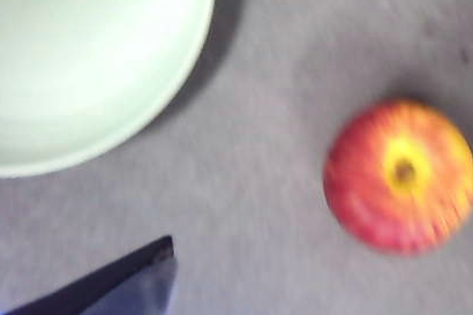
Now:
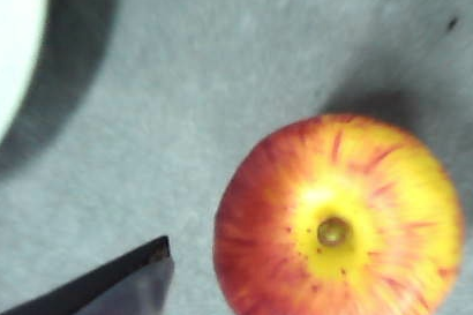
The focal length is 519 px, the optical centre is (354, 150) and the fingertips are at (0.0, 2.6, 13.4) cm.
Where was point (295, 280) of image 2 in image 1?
[384, 198]
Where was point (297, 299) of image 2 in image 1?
[384, 209]
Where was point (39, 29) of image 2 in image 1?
[209, 15]
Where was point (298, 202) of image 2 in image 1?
[388, 151]
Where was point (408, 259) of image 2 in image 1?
[450, 188]
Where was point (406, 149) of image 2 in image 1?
[449, 127]
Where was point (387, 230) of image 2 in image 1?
[438, 171]
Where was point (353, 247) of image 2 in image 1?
[416, 181]
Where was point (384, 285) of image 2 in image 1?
[435, 202]
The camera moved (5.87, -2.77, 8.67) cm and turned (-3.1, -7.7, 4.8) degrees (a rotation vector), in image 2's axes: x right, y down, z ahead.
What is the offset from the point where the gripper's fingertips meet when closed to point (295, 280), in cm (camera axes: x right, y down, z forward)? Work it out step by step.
Match in image 1: (384, 198)
Lens distortion: small
Without the rotation = (384, 198) rotated by (3.1, 7.7, -4.8) degrees = (457, 165)
Shift in x = 457 - 295 = 162 px
Pixels from centre = 457 - 354 = 103 px
Depth = (focal length * move right - pixels from centre * move ahead) / shift = (519 * 5.87 - 103 * 8.67) / 162 = (3046.53 - 893.01) / 162 = 2153.52 / 162 = 13.3 cm
Right of the camera = (x - centre x) * depth / focal length = (295 - 354) * 13.3 / 519 = -1.5 cm
Down from the camera = (y - centre y) * depth / focal length = (280 - 150) * 13.3 / 519 = 3.3 cm
Offset = (right, down, depth) - fingertips = (-1.5, 3.3, 13.3) - (0.0, 2.6, 13.4) = (-1.5, 0.7, -0.1) cm
If I closed now, would that point be between the fingertips? yes
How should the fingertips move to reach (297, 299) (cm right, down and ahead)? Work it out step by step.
Match in image 1: (384, 209)
Lens distortion: small
Without the rotation = (384, 209) rotated by (3.1, 7.7, -4.8) degrees = (458, 176)
Shift in x = 458 - 297 = 161 px
Pixels from centre = 458 - 354 = 104 px
Depth = (focal length * move right - pixels from centre * move ahead) / shift = (519 * 5.87 - 104 * 8.67) / 161 = (3046.53 - 901.68) / 161 = 2144.85 / 161 = 13.3 cm
Right of the camera = (x - centre x) * depth / focal length = (297 - 354) * 13.3 / 519 = -1.5 cm
Down from the camera = (y - centre y) * depth / focal length = (299 - 150) * 13.3 / 519 = 3.8 cm
Offset = (right, down, depth) - fingertips = (-1.5, 3.8, 13.3) - (0.0, 2.6, 13.4) = (-1.5, 1.2, -0.1) cm
If I closed now, would that point be between the fingertips? maybe
